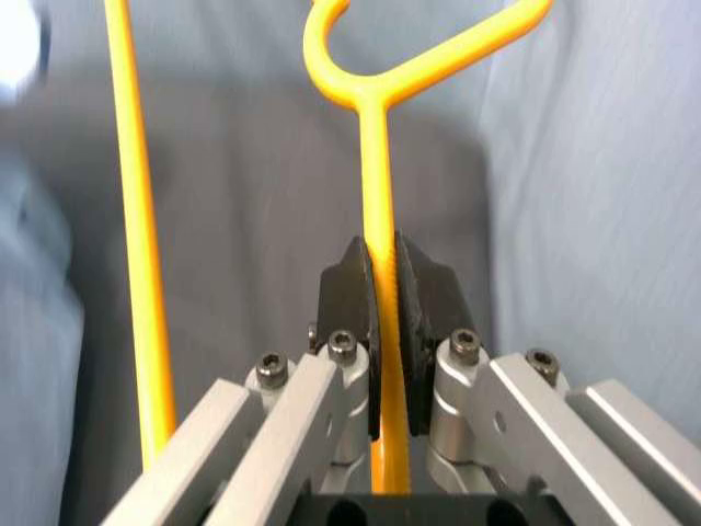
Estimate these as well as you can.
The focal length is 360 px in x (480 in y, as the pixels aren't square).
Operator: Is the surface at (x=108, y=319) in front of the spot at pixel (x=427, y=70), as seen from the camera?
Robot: no
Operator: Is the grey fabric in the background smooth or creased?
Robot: Slightly creased
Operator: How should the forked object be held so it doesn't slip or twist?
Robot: Firmly, by its straight stem
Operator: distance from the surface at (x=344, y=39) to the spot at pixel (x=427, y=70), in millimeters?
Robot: It comes to 206mm.
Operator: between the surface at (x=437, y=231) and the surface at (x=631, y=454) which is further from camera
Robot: My answer is the surface at (x=437, y=231).
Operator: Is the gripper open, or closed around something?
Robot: Closed around something
